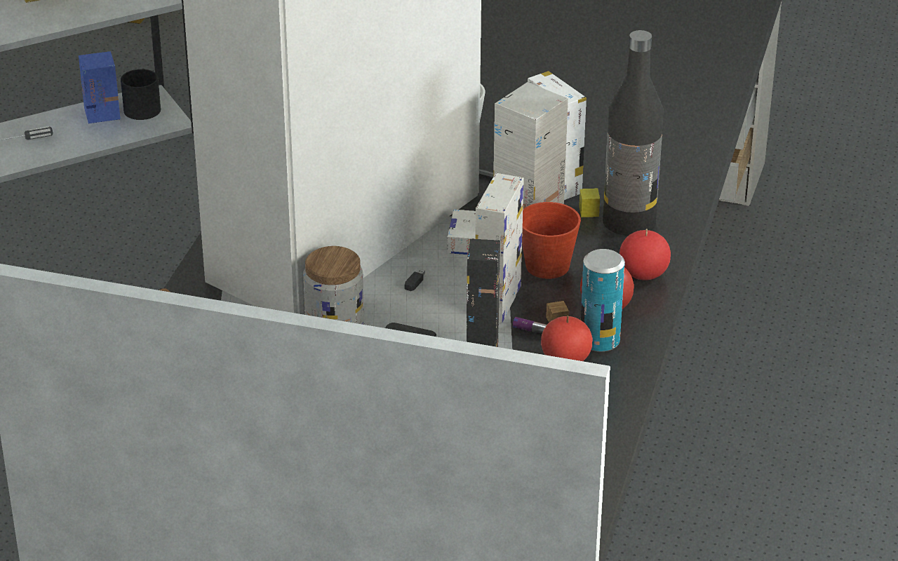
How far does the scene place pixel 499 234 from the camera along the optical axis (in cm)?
278.2

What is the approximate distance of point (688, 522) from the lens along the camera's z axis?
11.940 feet

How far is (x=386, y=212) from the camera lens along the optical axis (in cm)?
293.5

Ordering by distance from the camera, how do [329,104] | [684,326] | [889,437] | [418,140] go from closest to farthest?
[329,104] < [418,140] < [889,437] < [684,326]

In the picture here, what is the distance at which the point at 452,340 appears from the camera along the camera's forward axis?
2265mm

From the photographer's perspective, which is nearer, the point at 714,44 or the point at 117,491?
the point at 117,491

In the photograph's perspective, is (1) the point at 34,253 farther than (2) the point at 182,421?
Yes

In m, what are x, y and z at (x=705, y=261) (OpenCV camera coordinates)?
(0.511, -0.037, 4.270)

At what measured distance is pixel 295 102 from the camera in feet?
8.773

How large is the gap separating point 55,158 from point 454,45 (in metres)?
1.834

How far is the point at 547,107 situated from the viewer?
294.6 centimetres

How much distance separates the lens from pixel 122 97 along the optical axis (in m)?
4.682

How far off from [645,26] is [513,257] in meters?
0.819

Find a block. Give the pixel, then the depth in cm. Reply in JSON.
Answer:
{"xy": [589, 203], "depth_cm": 306.0}

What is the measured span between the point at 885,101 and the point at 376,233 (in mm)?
2162

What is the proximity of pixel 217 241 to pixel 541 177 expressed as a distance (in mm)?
463

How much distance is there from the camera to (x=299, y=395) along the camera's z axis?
2342 mm

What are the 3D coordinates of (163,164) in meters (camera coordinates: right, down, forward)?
(-0.608, -0.247, 4.559)
